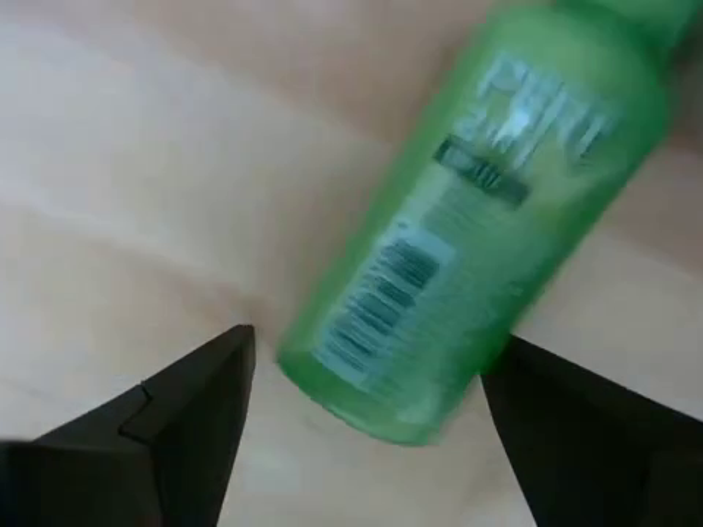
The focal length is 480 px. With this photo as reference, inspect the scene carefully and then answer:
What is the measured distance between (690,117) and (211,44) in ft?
0.32

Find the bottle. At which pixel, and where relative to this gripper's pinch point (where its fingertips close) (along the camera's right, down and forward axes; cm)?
(484, 220), offset (1.7, -2.6, -3.3)

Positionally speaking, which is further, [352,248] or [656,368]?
[656,368]

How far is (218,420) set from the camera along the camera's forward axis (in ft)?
0.26

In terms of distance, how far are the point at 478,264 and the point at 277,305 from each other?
0.158 ft

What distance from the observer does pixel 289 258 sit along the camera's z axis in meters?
0.10

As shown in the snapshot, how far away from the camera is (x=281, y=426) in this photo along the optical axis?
4.58 inches

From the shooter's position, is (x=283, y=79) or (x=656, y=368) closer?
(x=283, y=79)

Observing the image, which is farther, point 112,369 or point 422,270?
point 112,369

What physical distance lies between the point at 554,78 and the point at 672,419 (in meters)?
0.05

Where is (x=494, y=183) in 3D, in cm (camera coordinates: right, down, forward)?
(2.2, -1.2, 7.5)

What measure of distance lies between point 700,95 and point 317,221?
80 mm

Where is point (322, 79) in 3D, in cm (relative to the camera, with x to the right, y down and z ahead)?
(-0.6, -3.7, 9.4)

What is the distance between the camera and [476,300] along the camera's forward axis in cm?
8.0

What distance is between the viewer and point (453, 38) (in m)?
0.09

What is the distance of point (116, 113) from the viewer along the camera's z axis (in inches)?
3.70

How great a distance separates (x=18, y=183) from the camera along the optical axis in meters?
0.10

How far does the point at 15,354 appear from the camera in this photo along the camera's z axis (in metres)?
0.11
